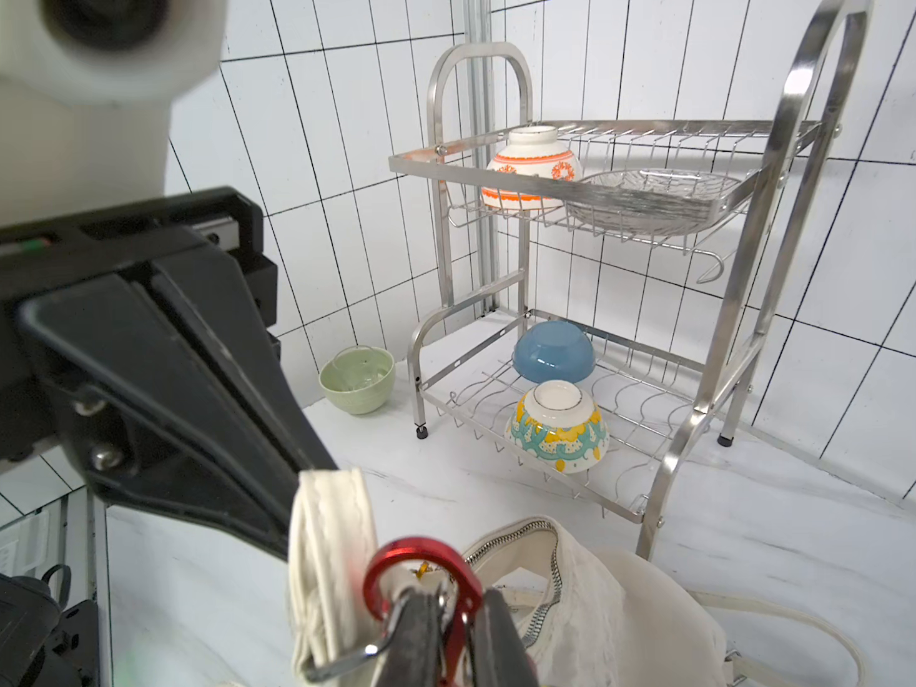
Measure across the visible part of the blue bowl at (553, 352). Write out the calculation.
Real size ~ 10.4 cm
Opposite edges: (514, 352), (593, 350)
Size in the image = sqrt((593 - 514)**2 + (352 - 350)**2) = 79 px
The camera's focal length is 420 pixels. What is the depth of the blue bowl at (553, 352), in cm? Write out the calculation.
Distance = focal length * real size / size in the image = 420 * 10.4 / 79 = 55.3 cm
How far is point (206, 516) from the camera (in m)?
0.116
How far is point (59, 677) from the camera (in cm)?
34.8
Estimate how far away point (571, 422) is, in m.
0.439
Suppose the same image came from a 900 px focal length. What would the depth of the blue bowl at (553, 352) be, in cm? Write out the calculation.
Distance = focal length * real size / size in the image = 900 * 10.4 / 79 = 118.5 cm
